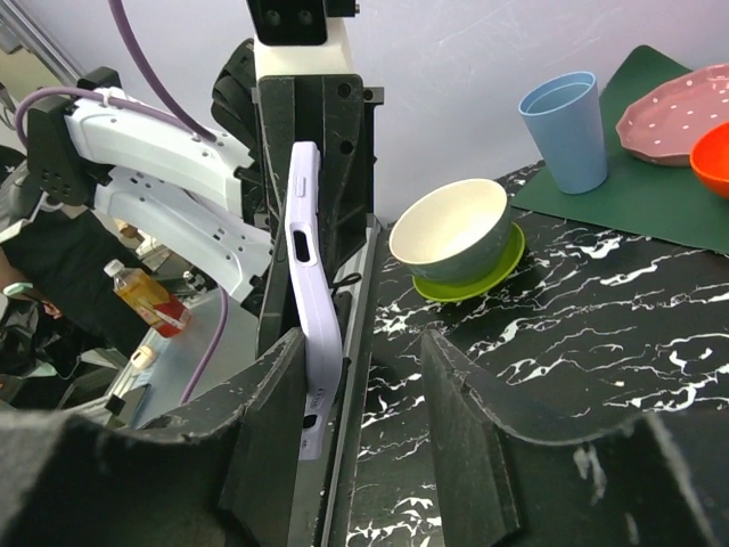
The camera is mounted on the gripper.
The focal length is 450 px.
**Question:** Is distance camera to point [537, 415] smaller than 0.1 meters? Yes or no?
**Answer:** Yes

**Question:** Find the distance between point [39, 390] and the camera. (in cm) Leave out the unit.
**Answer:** 231.8

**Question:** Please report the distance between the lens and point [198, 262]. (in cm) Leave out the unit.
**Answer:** 50.5

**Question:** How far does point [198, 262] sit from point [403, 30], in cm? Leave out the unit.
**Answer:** 42.9

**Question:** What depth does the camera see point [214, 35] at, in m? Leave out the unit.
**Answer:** 0.661

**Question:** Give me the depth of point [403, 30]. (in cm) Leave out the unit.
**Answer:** 62.6

